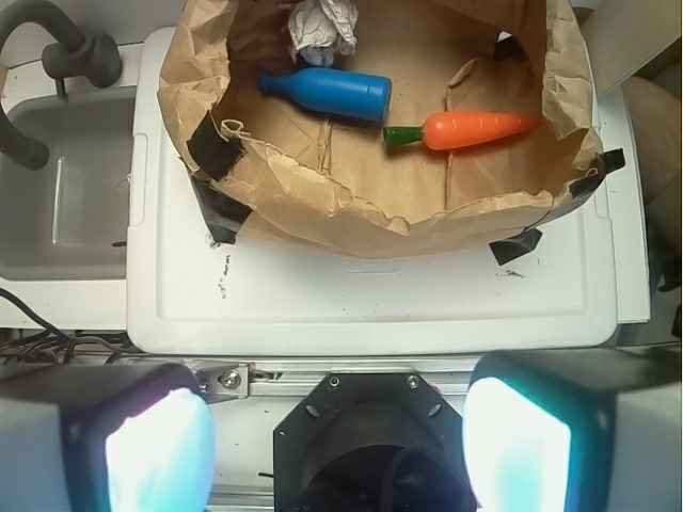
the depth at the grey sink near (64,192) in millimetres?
370
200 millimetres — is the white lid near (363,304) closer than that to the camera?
No
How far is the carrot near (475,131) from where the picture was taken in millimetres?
271
